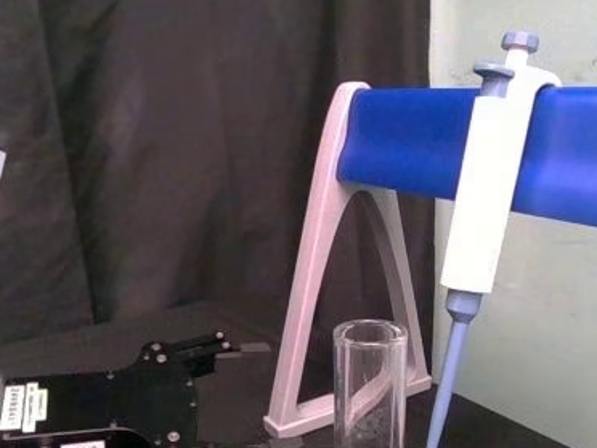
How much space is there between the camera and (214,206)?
0.80 metres

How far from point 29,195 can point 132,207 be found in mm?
115

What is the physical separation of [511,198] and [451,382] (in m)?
0.11

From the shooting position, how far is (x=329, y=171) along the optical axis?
0.48m

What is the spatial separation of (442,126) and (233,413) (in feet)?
1.01

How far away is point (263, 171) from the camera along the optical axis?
81.8 centimetres

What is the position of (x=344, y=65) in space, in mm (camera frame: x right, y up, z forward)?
(59, 202, 825)

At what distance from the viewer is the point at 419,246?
942 millimetres

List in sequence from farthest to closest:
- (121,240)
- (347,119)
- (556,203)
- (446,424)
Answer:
(121,240), (446,424), (347,119), (556,203)

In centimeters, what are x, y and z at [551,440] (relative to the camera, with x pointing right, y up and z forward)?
(20.4, -17.4, 48.9)

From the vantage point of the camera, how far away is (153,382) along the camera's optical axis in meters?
0.34

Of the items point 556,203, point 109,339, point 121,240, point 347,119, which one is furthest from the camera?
point 121,240

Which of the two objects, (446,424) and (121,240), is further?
(121,240)

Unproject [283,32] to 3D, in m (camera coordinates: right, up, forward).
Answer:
(-0.018, 0.233, 0.795)

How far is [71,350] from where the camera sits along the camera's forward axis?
0.67m

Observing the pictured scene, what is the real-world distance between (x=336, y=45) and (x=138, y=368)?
576 millimetres

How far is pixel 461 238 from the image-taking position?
1.104 feet

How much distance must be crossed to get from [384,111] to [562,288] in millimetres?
491

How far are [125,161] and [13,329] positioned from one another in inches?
8.87

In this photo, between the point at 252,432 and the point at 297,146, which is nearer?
the point at 252,432

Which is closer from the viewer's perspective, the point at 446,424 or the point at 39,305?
the point at 446,424

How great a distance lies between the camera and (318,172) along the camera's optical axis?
0.49 metres

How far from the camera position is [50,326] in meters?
0.72
